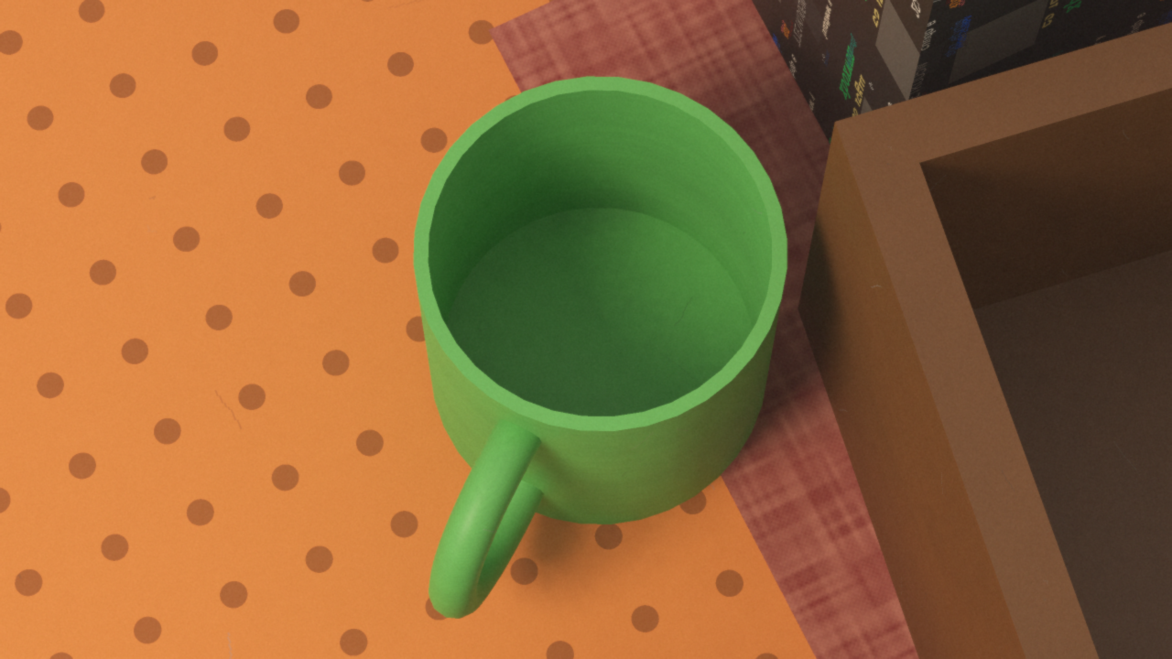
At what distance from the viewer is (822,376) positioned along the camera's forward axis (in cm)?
76.2

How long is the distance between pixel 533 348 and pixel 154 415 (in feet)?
0.281

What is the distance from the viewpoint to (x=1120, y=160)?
0.691 m

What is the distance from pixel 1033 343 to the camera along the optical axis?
2.503 feet

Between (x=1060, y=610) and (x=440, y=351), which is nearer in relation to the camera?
(x=1060, y=610)

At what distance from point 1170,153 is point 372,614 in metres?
0.200

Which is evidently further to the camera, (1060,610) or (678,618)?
(678,618)

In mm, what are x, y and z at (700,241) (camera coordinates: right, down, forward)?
(26, -20, 766)

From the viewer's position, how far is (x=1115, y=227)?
73.7cm

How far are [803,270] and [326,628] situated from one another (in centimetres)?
13.4

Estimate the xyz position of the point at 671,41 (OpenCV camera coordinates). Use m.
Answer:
(0.020, -0.066, 0.787)

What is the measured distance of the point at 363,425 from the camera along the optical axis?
761mm

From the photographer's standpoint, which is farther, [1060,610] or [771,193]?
[771,193]

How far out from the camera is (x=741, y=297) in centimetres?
76.5

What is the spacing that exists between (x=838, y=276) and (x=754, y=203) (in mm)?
23

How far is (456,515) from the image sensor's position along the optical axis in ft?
2.253

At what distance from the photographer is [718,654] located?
74.6 centimetres
